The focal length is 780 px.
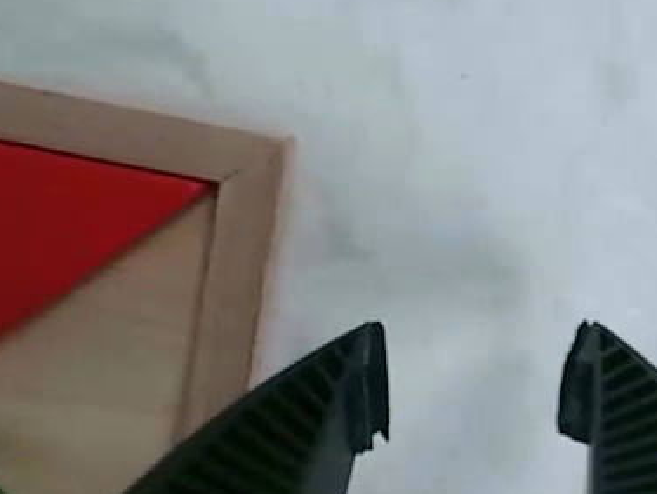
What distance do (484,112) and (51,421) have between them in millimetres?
99

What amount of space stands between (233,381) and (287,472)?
4.8cm

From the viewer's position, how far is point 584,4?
124 mm

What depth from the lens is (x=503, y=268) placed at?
0.136 m

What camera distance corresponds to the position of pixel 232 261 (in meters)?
0.137

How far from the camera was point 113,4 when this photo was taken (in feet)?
0.446

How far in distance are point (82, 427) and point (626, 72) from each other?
0.118 m

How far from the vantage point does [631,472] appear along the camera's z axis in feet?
0.299

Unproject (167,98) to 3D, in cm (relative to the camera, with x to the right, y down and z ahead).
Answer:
(-2.7, -2.5, 13.8)

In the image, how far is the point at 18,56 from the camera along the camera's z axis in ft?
0.461

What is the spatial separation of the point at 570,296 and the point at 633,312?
0.45 inches

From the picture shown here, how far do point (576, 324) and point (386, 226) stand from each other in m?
0.038

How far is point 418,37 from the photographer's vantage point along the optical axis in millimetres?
129

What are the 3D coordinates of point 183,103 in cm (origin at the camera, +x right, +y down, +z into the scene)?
(-2.5, -2.5, 13.8)

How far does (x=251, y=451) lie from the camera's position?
0.327 feet

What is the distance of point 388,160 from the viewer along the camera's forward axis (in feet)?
0.442

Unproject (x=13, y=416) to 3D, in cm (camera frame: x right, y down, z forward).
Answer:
(-5.8, 3.2, 15.6)

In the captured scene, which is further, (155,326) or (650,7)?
(155,326)

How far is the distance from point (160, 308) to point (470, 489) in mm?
66
